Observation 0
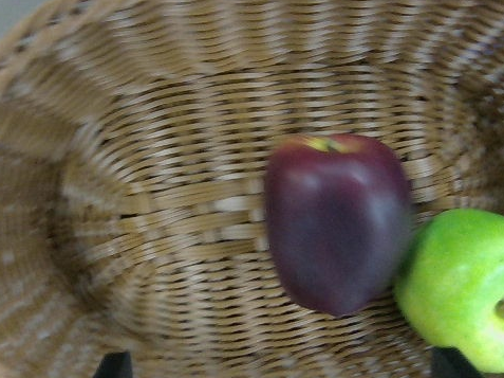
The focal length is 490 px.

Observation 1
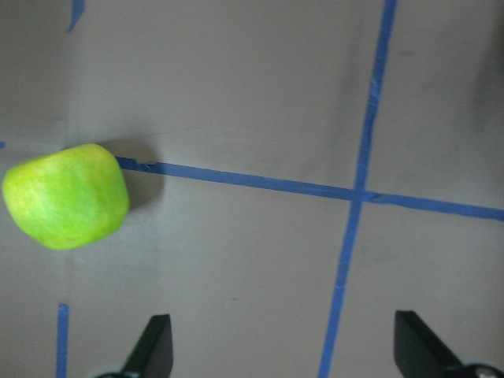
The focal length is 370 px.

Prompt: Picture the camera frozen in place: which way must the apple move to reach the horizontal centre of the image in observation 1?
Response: right

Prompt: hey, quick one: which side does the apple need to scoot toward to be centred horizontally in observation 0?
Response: left

